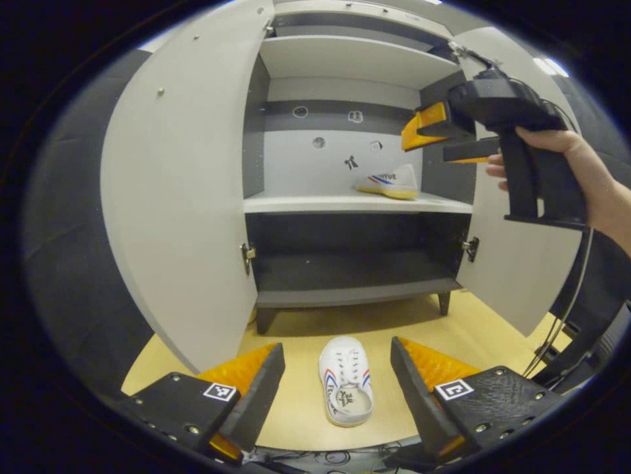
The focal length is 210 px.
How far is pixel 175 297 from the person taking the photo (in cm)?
15.0

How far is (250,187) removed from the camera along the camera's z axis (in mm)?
431

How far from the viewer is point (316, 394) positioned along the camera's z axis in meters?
0.288

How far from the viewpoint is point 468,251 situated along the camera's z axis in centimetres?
39.0

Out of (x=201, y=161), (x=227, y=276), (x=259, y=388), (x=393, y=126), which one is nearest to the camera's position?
(x=259, y=388)

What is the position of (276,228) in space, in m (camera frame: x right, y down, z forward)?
(-0.117, -0.030, 0.617)

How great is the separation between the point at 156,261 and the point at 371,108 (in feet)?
2.106

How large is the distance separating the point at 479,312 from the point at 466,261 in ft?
0.763

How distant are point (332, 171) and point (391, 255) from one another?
1.075ft

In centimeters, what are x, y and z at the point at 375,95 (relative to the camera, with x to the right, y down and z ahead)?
(16.9, -48.0, 47.2)

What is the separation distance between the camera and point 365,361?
1.041ft

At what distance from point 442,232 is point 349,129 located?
0.421m

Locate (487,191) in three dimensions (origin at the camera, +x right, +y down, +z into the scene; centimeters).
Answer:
(36.2, -11.1, 32.4)

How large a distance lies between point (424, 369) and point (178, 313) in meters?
0.197

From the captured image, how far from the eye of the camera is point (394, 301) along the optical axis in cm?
55.5

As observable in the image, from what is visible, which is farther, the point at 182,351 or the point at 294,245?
the point at 294,245

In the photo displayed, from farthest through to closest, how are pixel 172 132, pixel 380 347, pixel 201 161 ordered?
pixel 380 347, pixel 201 161, pixel 172 132

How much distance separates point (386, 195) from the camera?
43.6cm

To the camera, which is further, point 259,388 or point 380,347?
point 380,347

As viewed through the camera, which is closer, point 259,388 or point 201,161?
point 259,388

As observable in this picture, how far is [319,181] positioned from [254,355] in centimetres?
53.3

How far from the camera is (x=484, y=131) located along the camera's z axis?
0.934 feet

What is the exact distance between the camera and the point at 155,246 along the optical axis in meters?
0.130
